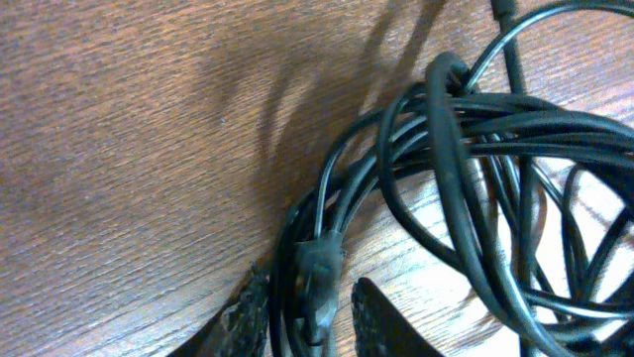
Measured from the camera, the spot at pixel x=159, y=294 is 4.3 in away.
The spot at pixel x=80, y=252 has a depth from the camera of 4.1 in.
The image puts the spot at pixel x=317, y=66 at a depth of 4.3 in.
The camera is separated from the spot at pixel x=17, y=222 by 4.0 in.
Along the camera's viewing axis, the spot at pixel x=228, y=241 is 4.4 in out.
